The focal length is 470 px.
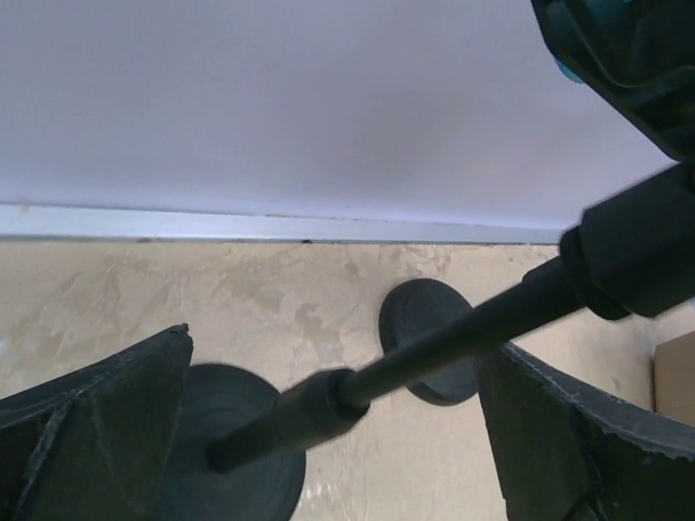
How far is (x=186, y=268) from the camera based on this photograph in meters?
0.310

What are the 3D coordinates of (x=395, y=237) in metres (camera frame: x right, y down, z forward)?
(0.045, -0.022, 0.435)

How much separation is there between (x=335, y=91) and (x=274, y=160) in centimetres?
6.7

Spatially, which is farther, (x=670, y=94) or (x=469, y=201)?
(x=469, y=201)

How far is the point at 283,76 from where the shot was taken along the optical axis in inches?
10.01

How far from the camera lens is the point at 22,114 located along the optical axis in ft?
0.748

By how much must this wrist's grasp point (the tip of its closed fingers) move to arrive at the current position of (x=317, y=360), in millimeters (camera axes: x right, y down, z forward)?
(-16, 45, 182)

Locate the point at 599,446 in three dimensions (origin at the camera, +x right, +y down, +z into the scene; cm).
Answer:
(4.1, 3.0, 7.4)

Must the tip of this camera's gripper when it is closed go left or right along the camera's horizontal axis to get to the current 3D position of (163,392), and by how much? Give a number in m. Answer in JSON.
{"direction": "left", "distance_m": 0.045}

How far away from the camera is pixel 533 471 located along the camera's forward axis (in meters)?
0.099

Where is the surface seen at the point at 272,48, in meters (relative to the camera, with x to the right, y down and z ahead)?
(-0.038, -0.107, 0.236)

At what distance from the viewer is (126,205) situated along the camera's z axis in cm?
30.4

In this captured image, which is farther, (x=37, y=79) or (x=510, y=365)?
(x=37, y=79)

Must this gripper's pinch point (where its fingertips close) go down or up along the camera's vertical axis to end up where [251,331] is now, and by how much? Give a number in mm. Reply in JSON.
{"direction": "down", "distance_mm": 22}

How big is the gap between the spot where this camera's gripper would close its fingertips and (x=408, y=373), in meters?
0.028

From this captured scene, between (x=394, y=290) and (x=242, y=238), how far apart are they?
0.131 m

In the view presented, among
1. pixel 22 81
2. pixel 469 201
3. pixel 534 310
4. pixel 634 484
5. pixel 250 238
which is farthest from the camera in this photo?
pixel 469 201

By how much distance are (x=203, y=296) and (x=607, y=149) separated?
0.403 meters

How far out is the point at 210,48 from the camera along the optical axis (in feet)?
0.739

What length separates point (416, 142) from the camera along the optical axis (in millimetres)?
346

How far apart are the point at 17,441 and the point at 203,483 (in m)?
0.191

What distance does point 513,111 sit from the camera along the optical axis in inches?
13.59

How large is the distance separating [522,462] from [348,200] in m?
0.301

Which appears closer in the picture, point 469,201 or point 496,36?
point 496,36

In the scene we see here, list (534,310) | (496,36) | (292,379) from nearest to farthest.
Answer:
(534,310)
(496,36)
(292,379)

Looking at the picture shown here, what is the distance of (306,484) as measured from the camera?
285mm
